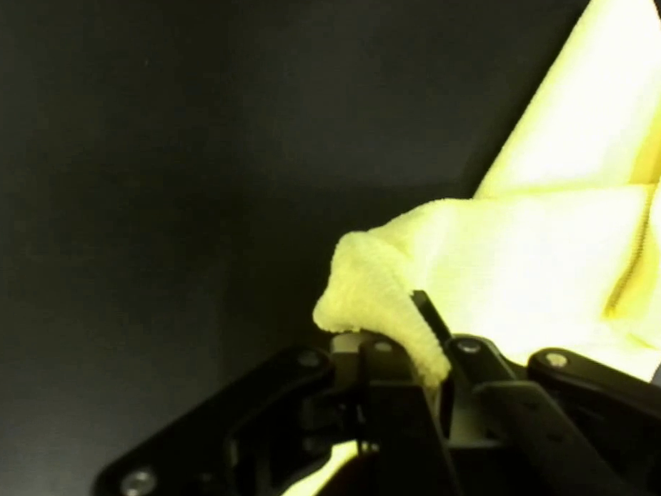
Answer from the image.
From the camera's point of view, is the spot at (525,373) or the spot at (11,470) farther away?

The spot at (11,470)

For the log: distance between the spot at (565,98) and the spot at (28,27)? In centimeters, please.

22 cm

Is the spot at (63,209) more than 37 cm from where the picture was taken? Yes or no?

No

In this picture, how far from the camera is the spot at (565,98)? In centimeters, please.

24 cm

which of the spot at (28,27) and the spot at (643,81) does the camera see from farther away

The spot at (643,81)

